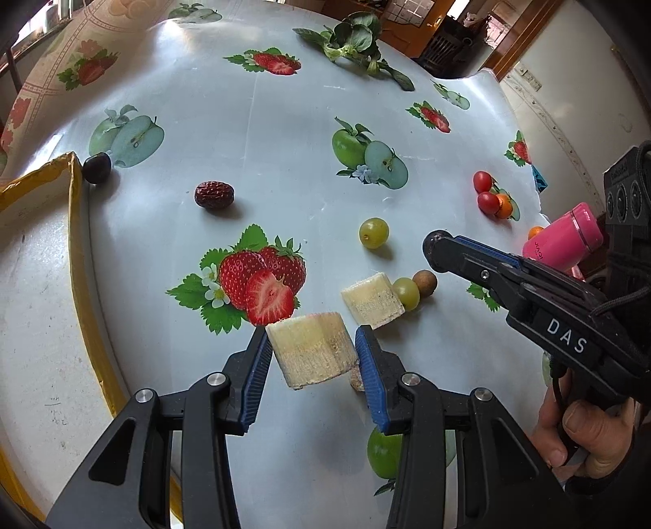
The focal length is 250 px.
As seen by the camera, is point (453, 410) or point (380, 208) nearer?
point (453, 410)

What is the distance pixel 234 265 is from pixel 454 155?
333 mm

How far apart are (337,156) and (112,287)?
22.4 cm

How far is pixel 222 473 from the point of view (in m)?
0.042

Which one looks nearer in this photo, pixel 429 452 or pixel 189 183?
pixel 429 452

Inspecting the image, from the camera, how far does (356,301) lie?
0.161 metres

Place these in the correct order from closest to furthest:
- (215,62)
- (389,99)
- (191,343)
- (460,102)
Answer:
(191,343) → (215,62) → (389,99) → (460,102)

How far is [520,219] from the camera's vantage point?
0.305 meters

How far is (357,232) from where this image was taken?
206mm

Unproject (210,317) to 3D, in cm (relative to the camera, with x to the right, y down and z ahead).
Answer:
(-6.6, 3.2, 15.0)

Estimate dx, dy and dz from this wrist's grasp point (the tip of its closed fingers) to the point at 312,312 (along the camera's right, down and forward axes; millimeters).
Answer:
(0, -4, 39)

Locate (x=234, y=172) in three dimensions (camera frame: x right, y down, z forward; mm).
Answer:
(-64, -79, 190)

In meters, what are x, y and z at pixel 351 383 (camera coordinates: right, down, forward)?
(0.026, 0.076, 0.153)

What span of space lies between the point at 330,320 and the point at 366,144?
0.682 ft

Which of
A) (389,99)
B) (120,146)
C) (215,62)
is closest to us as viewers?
(120,146)

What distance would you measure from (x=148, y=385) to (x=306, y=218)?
0.550 feet

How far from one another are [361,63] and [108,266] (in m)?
0.423

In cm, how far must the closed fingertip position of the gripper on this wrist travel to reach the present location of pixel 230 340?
5.5

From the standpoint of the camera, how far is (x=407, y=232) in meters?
0.221

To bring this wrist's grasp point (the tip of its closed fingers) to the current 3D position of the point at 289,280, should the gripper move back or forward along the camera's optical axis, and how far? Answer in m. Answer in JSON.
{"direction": "forward", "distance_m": 0.044}

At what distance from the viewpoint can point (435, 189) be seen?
0.257 metres

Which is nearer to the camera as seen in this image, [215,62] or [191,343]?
[191,343]

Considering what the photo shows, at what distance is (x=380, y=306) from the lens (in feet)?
0.502

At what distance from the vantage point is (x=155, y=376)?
0.408 feet

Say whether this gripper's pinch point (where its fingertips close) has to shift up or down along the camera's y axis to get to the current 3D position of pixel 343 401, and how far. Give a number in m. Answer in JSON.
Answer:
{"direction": "down", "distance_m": 0.054}

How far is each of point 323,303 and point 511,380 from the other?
0.735ft

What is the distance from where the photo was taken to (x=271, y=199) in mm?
193
